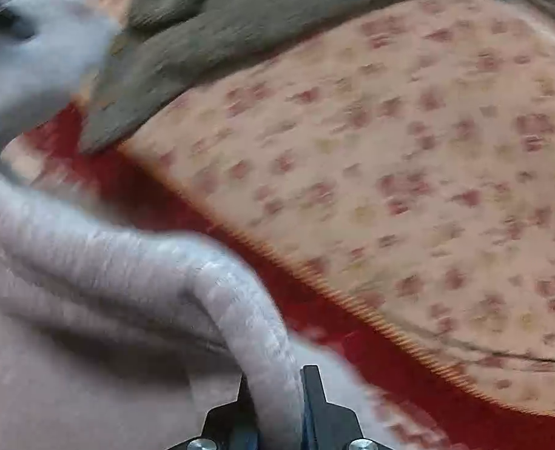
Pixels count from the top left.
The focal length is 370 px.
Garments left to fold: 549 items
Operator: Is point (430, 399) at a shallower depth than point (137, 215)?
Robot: yes
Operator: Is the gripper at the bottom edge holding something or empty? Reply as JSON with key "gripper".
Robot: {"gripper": "holding something"}
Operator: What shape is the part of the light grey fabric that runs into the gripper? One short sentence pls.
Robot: It is a long, rounded fold that curves down like a tube.
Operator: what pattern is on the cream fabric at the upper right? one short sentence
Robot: It has a scattered print of small reddish flowers.
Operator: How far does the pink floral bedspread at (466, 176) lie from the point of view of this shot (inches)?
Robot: 17.3 in
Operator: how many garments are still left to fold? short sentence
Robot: There are 549 items left to fold.
